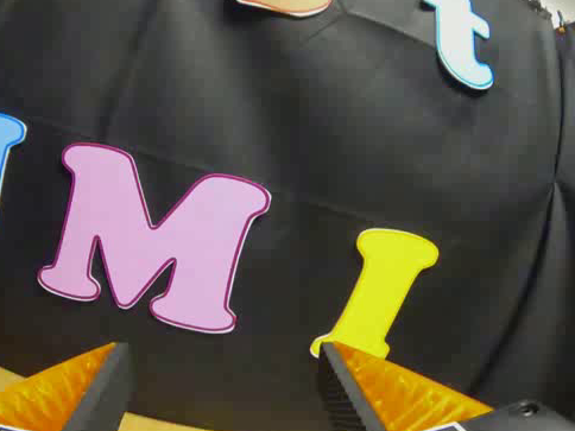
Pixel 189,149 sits 21.4 inches from the camera.
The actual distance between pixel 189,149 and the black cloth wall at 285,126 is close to 5.9 inches.
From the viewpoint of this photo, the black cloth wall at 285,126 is 21.9 inches away.
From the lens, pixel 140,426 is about 21.9 inches away.
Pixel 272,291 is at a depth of 23.2 inches.
